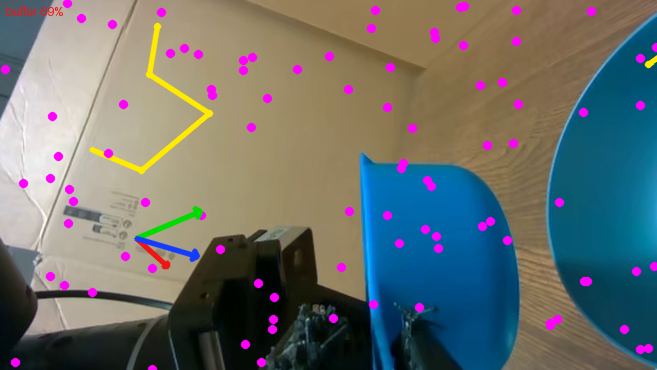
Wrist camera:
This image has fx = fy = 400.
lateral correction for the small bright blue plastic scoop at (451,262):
Right.
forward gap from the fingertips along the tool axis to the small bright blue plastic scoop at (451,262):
2.1 centimeters.
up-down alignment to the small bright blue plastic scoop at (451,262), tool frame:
0.5 centimeters up.
